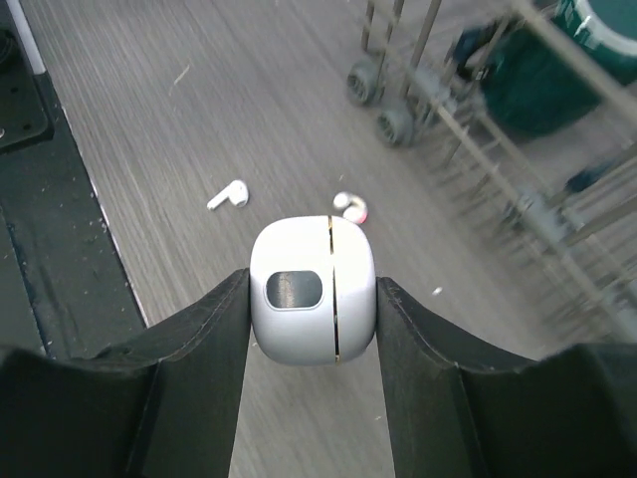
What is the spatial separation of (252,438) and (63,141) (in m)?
0.264

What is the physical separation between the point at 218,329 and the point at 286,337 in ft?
0.131

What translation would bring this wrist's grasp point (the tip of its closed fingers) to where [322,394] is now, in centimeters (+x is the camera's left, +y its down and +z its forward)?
(-0.5, 8.2, 10.1)

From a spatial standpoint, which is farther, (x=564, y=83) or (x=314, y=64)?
(x=314, y=64)

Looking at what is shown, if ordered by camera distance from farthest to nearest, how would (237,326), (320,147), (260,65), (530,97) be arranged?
1. (260,65)
2. (320,147)
3. (530,97)
4. (237,326)

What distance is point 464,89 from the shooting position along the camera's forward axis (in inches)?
11.29

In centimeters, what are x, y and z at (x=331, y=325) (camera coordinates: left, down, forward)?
(-0.4, 2.8, 12.8)

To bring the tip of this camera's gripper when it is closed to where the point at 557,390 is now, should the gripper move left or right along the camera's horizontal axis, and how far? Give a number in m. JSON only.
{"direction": "right", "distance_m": 0.026}

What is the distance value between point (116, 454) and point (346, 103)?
1.064 feet

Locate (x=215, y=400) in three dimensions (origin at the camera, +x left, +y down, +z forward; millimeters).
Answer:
(24, 38, 90)

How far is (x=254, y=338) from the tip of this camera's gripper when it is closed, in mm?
126

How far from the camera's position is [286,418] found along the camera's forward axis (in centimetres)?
24.3

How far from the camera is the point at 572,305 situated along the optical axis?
0.284m

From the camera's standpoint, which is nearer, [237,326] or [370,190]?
[237,326]

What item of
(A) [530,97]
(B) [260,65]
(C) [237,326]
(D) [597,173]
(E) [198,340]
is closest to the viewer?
(E) [198,340]

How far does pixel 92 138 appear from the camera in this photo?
12.10 inches

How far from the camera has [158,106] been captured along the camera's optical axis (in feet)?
1.060

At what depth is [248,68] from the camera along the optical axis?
0.345 meters

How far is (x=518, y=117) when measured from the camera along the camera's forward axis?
0.287 metres

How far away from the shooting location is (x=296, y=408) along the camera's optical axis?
0.806ft

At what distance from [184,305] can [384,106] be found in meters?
0.231

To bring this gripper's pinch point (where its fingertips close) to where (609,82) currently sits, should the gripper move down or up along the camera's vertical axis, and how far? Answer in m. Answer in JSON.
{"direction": "up", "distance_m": 0.079}

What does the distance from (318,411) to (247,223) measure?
139 millimetres

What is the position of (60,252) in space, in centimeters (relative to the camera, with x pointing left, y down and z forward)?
(18.2, 1.0, 27.0)

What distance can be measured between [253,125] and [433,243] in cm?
17.3

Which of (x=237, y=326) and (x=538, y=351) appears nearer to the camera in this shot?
(x=237, y=326)

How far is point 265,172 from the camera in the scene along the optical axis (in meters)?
0.306
